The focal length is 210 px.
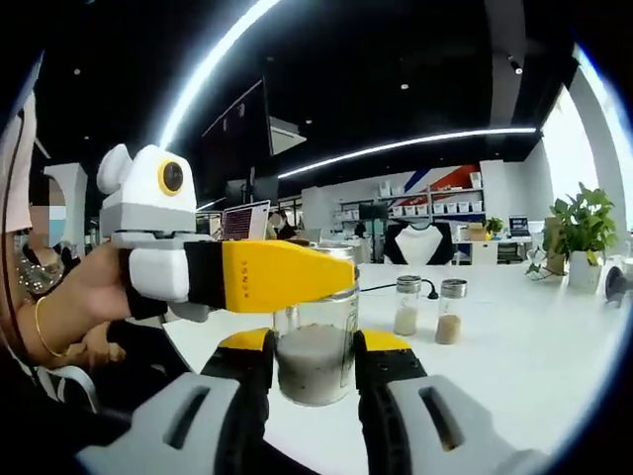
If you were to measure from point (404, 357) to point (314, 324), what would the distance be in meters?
0.04

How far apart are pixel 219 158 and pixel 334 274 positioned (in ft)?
3.32

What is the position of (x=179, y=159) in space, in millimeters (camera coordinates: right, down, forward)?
(-103, -59, 127)

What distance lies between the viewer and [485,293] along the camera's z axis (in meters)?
0.50

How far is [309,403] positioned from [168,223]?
142mm

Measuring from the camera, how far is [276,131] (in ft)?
9.22

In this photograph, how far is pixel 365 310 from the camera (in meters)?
0.55

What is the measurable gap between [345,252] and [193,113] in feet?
10.67

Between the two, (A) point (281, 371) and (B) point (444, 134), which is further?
(B) point (444, 134)

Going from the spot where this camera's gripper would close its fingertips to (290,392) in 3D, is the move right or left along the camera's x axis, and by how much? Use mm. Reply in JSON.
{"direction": "left", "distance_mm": 24}

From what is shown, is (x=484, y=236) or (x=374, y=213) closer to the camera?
(x=484, y=236)

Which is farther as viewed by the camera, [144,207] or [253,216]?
[253,216]

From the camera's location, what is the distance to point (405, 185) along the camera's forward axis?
4.99 metres

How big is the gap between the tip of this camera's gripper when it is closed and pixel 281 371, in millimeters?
49

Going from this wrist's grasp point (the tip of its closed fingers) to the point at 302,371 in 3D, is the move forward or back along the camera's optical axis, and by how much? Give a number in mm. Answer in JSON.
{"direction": "back", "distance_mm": 44}

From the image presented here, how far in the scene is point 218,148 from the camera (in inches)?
34.50

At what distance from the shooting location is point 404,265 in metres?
1.16

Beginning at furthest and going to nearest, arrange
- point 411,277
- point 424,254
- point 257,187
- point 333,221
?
point 333,221
point 257,187
point 424,254
point 411,277

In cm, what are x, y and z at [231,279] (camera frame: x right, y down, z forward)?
(-2.8, 1.5, 6.6)

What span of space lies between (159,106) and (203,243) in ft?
10.44

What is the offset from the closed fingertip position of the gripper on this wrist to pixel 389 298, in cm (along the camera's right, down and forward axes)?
(23.2, 14.6, 49.8)

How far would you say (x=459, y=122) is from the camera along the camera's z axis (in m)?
2.68

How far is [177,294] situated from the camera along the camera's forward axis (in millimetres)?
65

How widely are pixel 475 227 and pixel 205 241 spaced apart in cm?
317.3

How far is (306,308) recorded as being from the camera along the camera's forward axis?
0.08 metres

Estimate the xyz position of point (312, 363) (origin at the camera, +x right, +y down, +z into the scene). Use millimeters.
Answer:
(-1, 58, 82)

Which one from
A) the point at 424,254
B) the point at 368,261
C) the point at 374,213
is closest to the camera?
the point at 424,254
